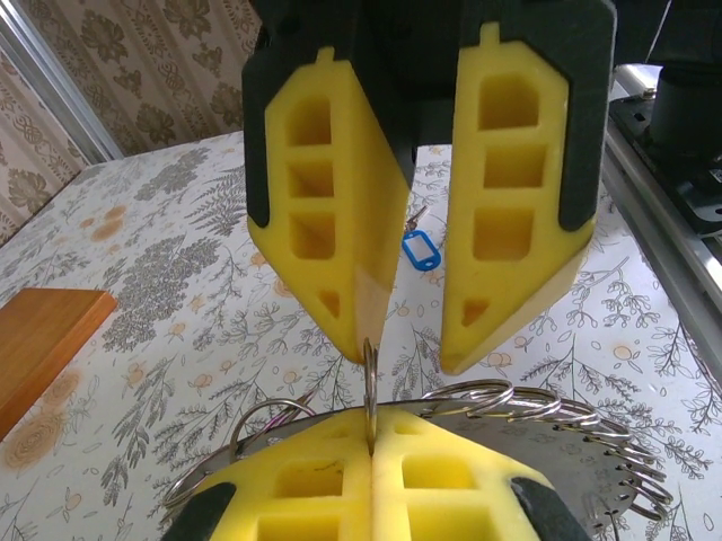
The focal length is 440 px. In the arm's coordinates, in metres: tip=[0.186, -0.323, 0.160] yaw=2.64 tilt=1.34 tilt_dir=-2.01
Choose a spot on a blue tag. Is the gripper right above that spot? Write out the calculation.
Blue tag: pixel (417, 245)
Spot straight below the gripper: (373, 431)
Error right in the image ≈ 0.004 m
Error up in the image ≈ 0.236 m
Image right, in the arm's axes = (cos(yaw), sin(yaw)) = (cos(2.64), sin(2.64)) = (-0.877, 0.481)
Image up, in the arm's axes = (-sin(yaw), cos(yaw)) = (-0.481, -0.877)
Move = error right × image right + error up × image up = 0.004 × (-0.877, 0.481) + 0.236 × (-0.481, -0.877) = (-0.117, -0.205) m
New position = tip + move = (0.186, -0.323) + (-0.117, -0.205) = (0.069, -0.528) m
Length of the move = √((-0.117)² + (-0.205)²) = 0.236 m
Lined up (within 0.02 m)? 0.236 ≥ 0.02, so no
